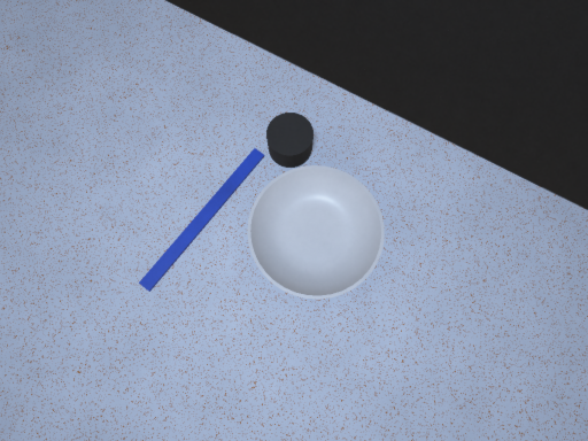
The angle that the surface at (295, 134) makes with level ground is 0°.
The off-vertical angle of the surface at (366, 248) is 47°.
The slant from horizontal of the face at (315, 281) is 37°.
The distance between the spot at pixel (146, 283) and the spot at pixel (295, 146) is 19 centimetres.
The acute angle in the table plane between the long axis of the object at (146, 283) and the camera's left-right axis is 53°.
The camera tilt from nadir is 14°.
